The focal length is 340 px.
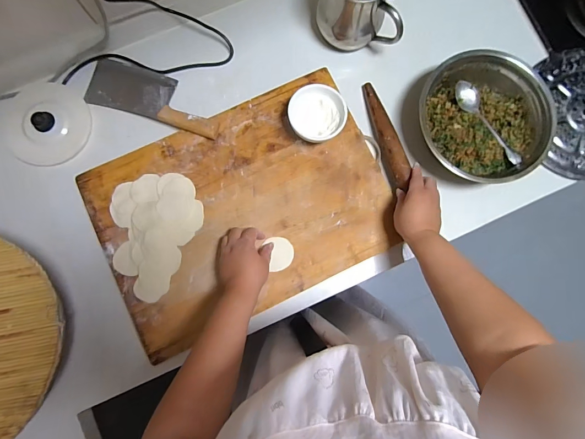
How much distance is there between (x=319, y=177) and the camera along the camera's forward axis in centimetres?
60.7

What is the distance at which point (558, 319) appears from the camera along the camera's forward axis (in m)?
1.794

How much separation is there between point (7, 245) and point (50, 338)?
0.498ft

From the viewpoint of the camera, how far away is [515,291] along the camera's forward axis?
1912 mm

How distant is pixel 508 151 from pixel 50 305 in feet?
2.535

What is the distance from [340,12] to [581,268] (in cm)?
174.2

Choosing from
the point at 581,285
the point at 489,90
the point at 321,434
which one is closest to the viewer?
the point at 321,434

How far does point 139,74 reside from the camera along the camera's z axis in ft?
2.038

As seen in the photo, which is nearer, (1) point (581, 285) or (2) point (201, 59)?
(2) point (201, 59)

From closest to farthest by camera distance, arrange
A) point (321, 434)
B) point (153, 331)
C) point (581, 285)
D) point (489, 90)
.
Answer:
point (321, 434), point (153, 331), point (489, 90), point (581, 285)

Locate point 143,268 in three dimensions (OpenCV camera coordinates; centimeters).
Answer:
(-25.3, 8.4, 57.2)

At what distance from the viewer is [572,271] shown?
163.8 cm

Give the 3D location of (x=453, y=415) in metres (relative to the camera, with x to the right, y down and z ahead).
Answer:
(0.120, 0.147, 0.253)

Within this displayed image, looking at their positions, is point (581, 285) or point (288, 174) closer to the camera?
point (288, 174)

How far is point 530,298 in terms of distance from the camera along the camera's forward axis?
186.0 centimetres

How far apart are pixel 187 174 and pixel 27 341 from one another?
1.112ft

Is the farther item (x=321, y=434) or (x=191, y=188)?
(x=191, y=188)

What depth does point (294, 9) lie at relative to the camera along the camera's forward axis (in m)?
0.664

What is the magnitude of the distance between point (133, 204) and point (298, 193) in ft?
0.937

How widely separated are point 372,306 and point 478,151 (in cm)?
39.5

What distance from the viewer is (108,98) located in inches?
24.48

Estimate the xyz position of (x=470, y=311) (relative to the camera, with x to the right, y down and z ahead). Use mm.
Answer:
(207, 107, 392)

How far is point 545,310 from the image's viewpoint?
182.9 centimetres
